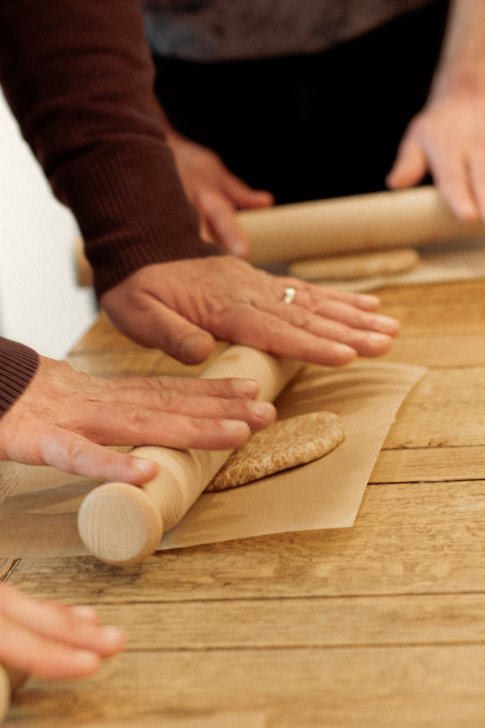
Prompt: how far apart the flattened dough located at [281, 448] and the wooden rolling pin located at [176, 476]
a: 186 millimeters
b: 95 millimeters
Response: b

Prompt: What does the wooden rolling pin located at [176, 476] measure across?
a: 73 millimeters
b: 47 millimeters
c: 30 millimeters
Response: b

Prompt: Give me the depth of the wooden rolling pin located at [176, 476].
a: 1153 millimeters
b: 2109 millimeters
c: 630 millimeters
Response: c

